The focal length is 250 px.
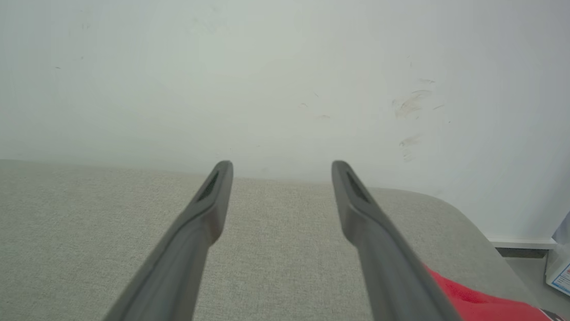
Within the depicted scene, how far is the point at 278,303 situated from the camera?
256 millimetres

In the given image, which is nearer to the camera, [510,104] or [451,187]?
[510,104]

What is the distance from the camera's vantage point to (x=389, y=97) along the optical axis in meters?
0.562

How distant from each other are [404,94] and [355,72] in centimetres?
12.4

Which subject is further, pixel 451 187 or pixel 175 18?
pixel 451 187

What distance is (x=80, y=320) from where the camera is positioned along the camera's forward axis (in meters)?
0.225

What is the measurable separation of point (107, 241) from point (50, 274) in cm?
6.2

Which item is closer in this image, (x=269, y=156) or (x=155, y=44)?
(x=155, y=44)

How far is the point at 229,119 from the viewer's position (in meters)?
0.605

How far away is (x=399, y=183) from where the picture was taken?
2.210 ft

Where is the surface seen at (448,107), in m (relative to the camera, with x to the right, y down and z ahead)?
(0.368, -0.120, 0.565)

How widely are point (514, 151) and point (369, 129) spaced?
365 millimetres

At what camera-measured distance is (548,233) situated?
733mm

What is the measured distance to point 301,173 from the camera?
0.672 metres

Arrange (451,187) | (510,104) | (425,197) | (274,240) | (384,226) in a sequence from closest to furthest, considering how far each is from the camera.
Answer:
(384,226) → (274,240) → (425,197) → (510,104) → (451,187)

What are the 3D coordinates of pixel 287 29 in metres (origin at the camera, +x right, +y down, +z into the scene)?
(0.003, -0.267, 0.504)

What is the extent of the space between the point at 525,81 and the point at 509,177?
0.840ft

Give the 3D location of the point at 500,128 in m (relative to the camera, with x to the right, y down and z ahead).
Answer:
(0.505, -0.075, 0.583)

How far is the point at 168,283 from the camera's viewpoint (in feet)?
0.199

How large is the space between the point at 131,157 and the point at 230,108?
0.322m

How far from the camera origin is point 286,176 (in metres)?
0.679

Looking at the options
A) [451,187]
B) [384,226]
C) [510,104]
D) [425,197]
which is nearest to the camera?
[384,226]

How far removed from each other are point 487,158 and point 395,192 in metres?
0.342
